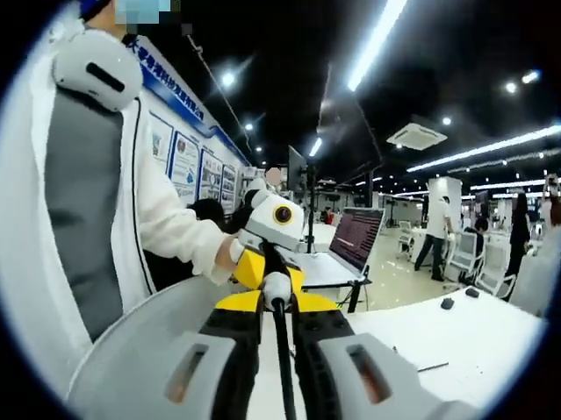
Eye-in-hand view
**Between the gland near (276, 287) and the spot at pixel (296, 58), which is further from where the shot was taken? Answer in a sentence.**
The spot at pixel (296, 58) is deeper.

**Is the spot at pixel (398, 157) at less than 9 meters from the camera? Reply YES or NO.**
YES

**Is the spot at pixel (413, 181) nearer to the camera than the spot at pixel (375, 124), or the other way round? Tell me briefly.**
the spot at pixel (375, 124)

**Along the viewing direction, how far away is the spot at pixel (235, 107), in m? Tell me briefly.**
Estimated at 2.78 meters.

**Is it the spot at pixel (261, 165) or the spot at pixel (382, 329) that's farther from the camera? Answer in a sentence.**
The spot at pixel (261, 165) is farther.

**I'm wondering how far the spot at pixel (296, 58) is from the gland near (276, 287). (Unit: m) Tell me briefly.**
2.32 meters or so.

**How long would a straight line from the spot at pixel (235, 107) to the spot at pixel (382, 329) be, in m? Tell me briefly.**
3.37 meters

